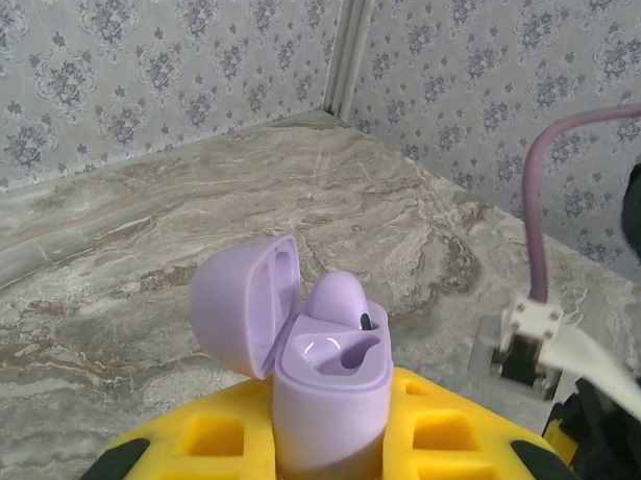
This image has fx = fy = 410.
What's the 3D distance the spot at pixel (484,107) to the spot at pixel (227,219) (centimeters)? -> approximately 44.7 cm
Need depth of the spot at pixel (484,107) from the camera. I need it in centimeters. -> approximately 65.0 cm
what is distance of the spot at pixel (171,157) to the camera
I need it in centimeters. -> approximately 55.2 cm
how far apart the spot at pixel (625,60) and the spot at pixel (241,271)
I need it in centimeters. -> approximately 63.9 cm
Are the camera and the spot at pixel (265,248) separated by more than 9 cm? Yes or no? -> no
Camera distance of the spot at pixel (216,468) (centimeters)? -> approximately 5.5 cm
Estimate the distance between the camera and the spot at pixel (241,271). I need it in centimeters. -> approximately 6.7 cm
